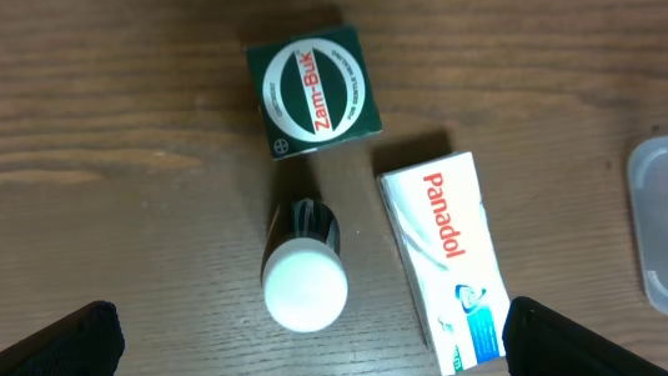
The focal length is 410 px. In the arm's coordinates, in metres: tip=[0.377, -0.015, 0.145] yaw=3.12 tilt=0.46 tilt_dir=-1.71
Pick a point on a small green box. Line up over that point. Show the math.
Small green box: pixel (320, 114)
Where the gripper would land: (293, 278)
Offset right in the image ≈ 0.017 m
Offset up in the image ≈ 0.067 m
Image right, in the arm's axes = (cos(yaw), sin(yaw)) = (cos(3.12), sin(3.12)) = (-1.000, 0.022)
Image up, in the arm's axes = (-sin(yaw), cos(yaw)) = (-0.022, -1.000)
Move = offset right × image right + offset up × image up = 0.017 × (-1.000, 0.022) + 0.067 × (-0.022, -1.000) = (-0.018, -0.067) m
Goal = tip + move = (0.377, -0.015) + (-0.018, -0.067) = (0.359, -0.082) m
Distance to move = √((-0.018)² + (-0.067)²) = 0.069 m
Lined up before moving (within 0.02 m)? 0.069 ≥ 0.02, so no
